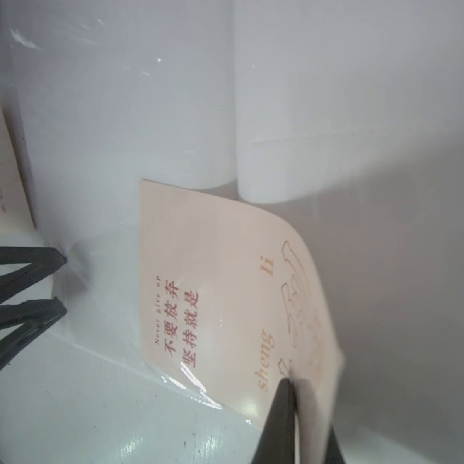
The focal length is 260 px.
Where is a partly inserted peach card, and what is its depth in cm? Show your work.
Position in the image: (237, 329)
Edge pixels: (215, 401), (255, 207)
Span in pixels = √((255 − 215)² + (401 − 207)²) = 198 px
Real span ≈ 9.9 cm
Depth = focal length × real span / span in pixels = 260 × 9.9 / 198 = 13.0 cm
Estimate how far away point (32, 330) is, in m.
0.162
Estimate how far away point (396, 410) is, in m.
0.100
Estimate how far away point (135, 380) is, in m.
0.178
